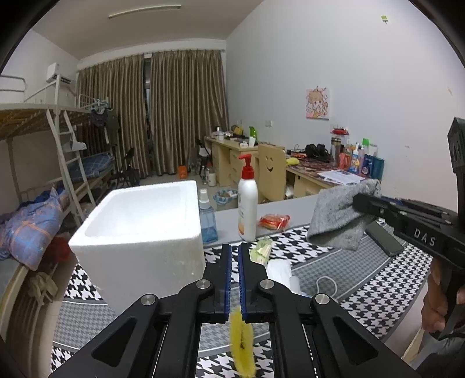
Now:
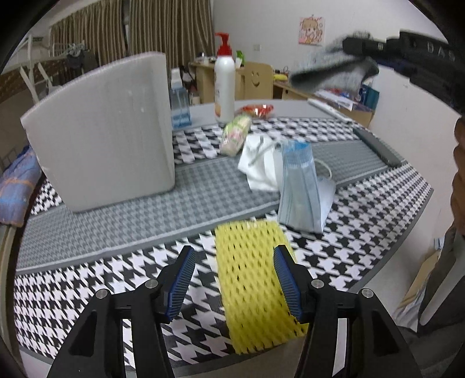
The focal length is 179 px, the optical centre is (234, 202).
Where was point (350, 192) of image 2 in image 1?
[351, 301]
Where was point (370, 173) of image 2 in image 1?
[371, 275]
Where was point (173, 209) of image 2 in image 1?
[212, 330]
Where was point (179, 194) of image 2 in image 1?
hidden
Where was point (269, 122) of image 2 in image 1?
[286, 235]
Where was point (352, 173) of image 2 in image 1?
[355, 281]
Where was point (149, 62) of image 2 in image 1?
[198, 242]
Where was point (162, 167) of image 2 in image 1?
hidden
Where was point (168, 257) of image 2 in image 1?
[213, 365]
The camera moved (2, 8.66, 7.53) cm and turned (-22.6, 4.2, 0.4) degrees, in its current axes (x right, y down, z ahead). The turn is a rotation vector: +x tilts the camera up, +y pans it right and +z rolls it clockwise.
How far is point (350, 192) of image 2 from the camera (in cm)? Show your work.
In image 1: (351, 301)
Lens distortion: too large to triangulate
Depth by eye ~ 22.5 cm
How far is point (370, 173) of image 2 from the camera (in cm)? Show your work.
In image 1: (371, 275)
Lens distortion: too large to triangulate
Depth by eye ~ 26.5 cm
